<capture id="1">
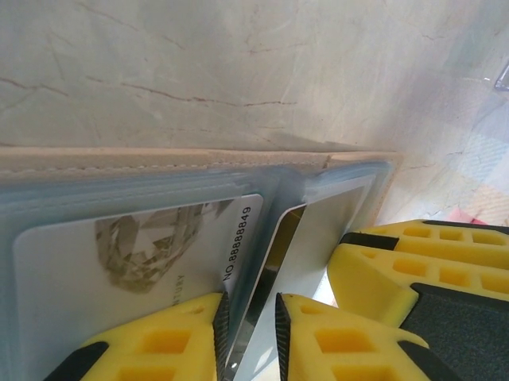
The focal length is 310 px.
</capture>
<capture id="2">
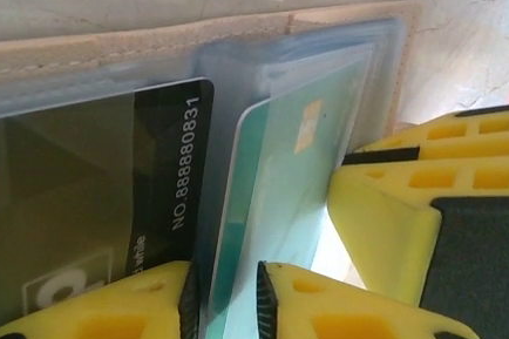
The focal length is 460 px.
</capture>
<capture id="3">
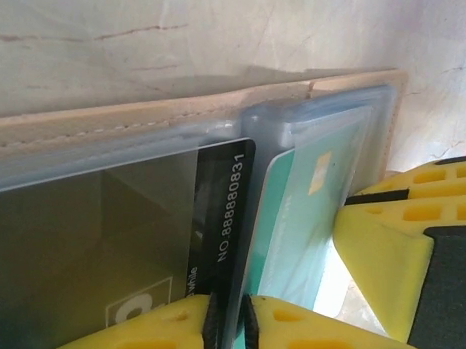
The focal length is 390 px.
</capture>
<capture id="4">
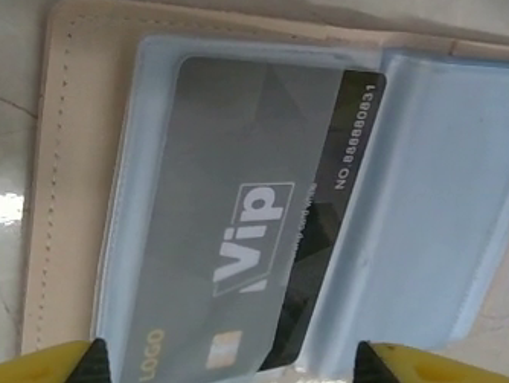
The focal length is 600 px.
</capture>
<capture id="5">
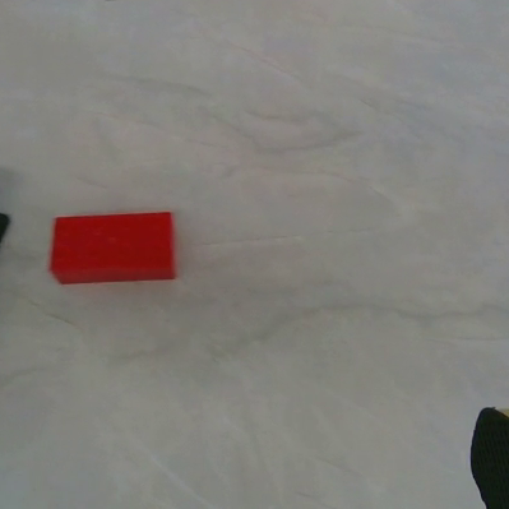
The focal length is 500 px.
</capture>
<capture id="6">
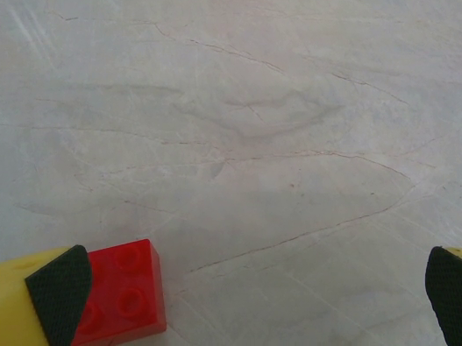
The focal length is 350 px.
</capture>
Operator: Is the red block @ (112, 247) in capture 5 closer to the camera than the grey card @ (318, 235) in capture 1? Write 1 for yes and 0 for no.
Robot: 0
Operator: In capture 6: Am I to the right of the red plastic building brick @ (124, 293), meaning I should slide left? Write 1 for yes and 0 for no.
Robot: 1
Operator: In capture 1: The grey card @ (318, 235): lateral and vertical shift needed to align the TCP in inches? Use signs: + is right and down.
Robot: 0.9, -0.4
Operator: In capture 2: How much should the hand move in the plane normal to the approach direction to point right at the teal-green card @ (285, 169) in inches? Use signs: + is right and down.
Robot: 0.5, -0.7
